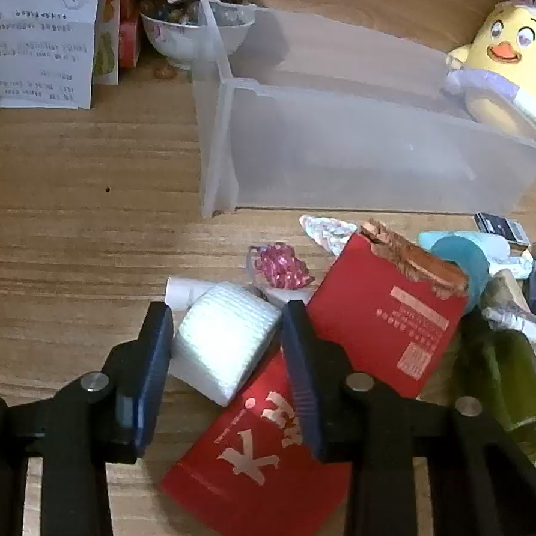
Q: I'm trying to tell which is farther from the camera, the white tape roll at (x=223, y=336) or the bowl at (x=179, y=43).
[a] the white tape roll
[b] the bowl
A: [b]
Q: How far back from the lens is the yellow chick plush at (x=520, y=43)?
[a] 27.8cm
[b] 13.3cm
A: [a]
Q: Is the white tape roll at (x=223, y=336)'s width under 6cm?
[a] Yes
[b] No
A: [a]
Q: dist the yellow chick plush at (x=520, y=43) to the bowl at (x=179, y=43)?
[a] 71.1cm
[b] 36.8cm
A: [b]
